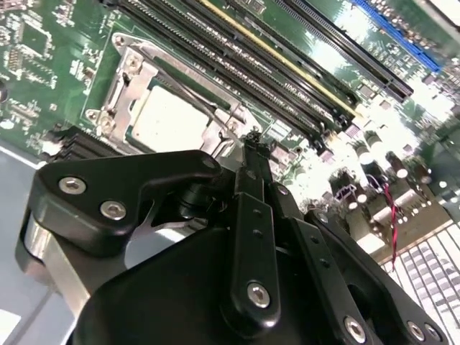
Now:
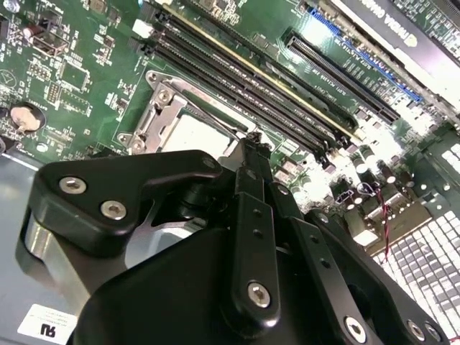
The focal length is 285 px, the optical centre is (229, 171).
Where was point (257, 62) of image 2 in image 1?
[233, 14]
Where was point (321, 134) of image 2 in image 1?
[317, 115]
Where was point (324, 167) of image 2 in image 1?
[319, 154]
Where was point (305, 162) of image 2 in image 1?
[298, 149]
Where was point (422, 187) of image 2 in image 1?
[442, 184]
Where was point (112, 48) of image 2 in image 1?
[73, 5]
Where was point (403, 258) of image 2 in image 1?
[415, 269]
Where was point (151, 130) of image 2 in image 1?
[119, 105]
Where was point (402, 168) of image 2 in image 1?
[417, 161]
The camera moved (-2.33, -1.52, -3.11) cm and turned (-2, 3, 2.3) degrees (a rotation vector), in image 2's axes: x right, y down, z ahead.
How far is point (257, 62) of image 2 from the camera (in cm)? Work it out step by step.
Same point in image 1: (233, 14)
Lens distortion: small
With the camera's turn undone = (233, 14) rotated by (2, -3, -2.3) degrees = (211, 1)
Disparity in y = 1 - 62 = -61 px
Pixels from centre = 1 - 171 = -170 px
Depth = (focal length * move down - pixels from centre * move ahead) / disparity = (285 * (-1.52) - (-170) * (-3.11)) / (-61) = (-433.2 - 528.7) / (-61) = -961.9 / (-61) = 15.8 cm
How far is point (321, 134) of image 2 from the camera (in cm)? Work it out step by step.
Same point in image 1: (317, 115)
Lens distortion: small
With the camera's turn undone = (317, 115) rotated by (2, -3, -2.3) degrees = (299, 102)
Disparity in y = 102 - 134 = -32 px
Pixels from centre = 102 - 171 = -69 px
Depth = (focal length * move down - pixels from centre * move ahead) / disparity = (285 * (-1.52) - (-69) * (-3.11)) / (-32) = (-433.2 - 214.59) / (-32) = -647.79 / (-32) = 20.2 cm
